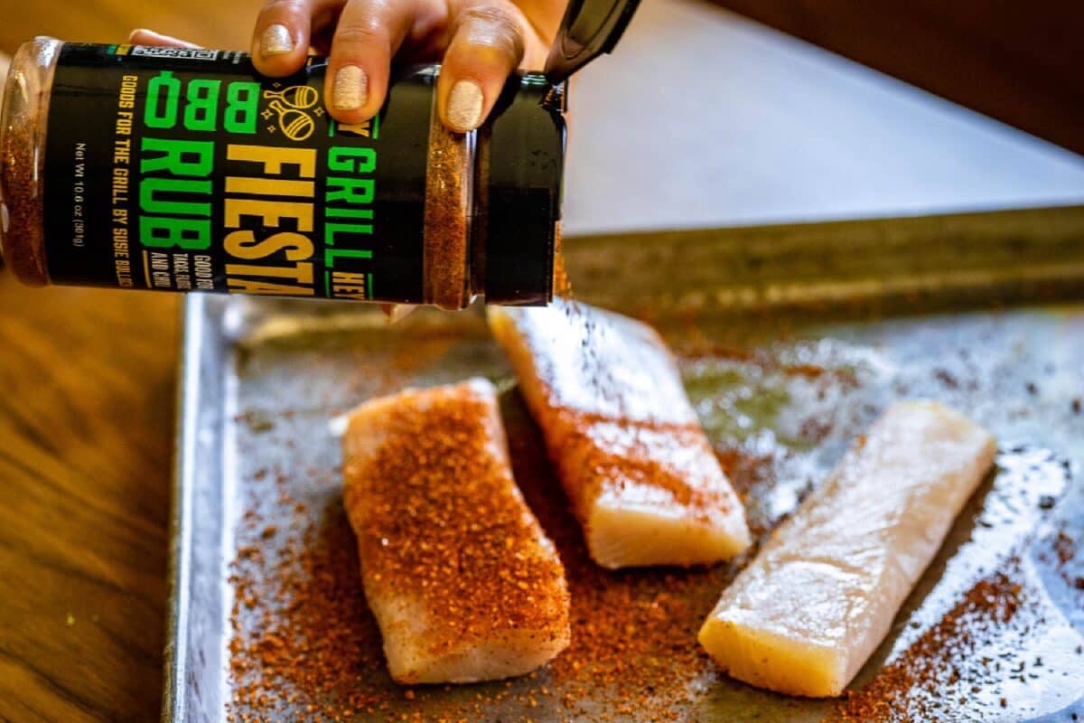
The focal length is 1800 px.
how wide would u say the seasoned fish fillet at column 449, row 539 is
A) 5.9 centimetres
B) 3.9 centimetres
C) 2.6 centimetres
A
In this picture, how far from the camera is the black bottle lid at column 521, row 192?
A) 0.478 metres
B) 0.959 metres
A
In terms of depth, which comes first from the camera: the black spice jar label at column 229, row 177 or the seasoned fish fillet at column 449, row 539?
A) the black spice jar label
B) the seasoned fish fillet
A
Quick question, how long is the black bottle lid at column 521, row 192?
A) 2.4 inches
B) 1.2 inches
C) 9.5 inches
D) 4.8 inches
A
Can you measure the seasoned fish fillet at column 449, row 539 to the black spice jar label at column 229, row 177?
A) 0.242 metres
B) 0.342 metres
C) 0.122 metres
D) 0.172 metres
D
